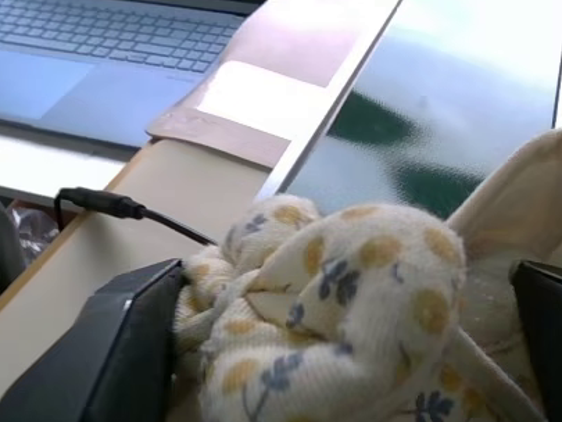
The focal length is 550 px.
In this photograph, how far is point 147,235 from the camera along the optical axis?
0.826 feet

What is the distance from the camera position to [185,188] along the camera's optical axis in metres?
0.27

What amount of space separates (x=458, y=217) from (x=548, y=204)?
0.056ft

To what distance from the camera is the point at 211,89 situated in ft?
1.11

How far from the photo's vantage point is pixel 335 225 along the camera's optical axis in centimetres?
8.3

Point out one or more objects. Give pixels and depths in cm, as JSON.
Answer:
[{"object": "cream shoe", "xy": [350, 294], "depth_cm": 7.3}]

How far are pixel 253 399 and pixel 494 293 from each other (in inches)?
2.22

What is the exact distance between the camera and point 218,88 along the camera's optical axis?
340 mm

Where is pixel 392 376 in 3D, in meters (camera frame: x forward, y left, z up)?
(0.069, -0.014, -0.022)

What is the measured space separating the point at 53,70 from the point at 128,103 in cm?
9.4

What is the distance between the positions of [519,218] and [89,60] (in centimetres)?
47.9

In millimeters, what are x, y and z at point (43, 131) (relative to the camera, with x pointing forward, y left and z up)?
(433, 182, 61)

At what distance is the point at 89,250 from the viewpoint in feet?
0.81

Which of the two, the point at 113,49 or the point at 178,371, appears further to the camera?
the point at 113,49

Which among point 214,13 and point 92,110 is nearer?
point 92,110

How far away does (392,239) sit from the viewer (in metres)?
0.07

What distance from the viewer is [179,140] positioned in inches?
11.87

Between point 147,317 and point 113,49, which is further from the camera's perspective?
point 113,49
